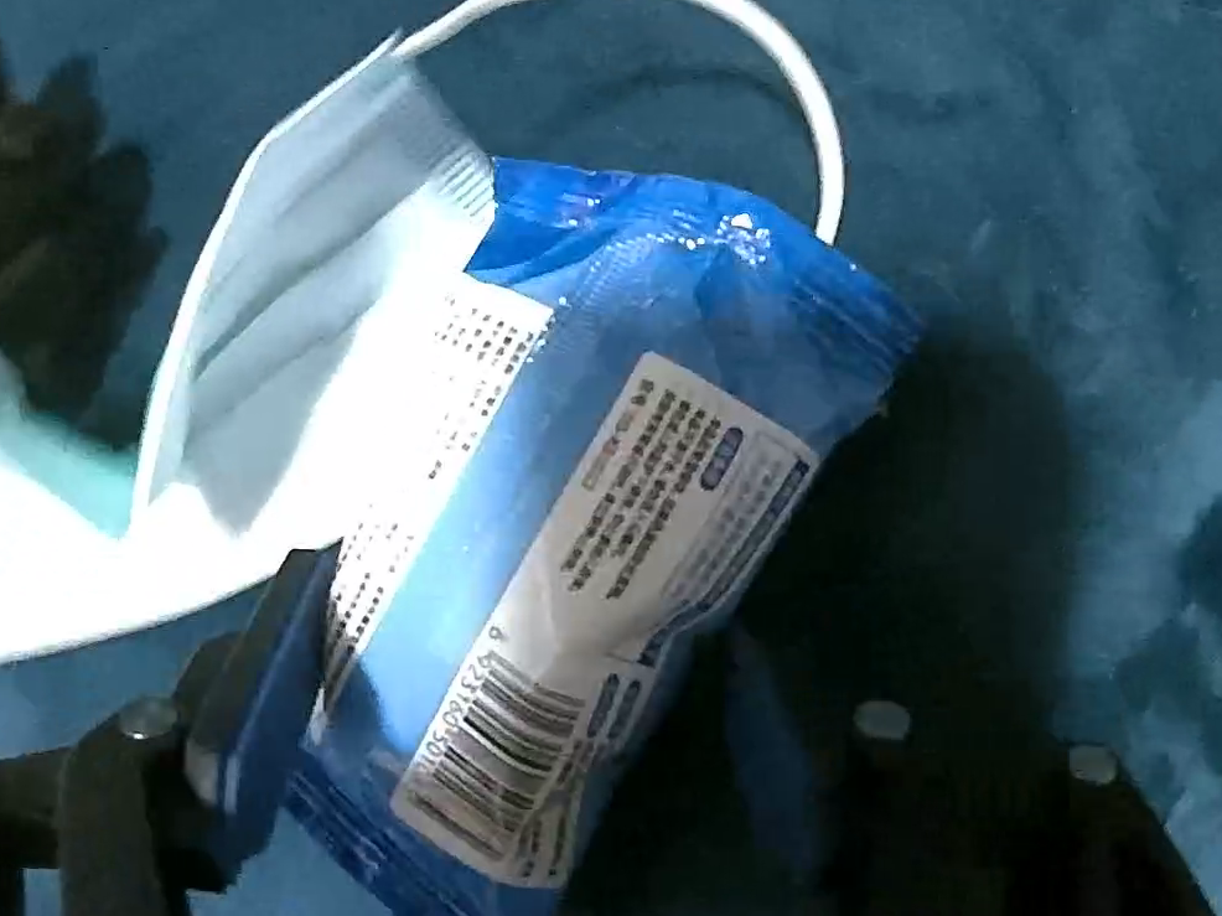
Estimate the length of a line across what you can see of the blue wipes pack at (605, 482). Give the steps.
Physical size ≈ 5.3 cm
Edges: (412, 368), (755, 571)
Size in pixels = sqrt((755 - 412)^2 + (571 - 368)^2) = 399 px
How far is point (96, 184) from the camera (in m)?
0.180
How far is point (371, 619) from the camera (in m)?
0.097
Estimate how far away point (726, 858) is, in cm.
10.9
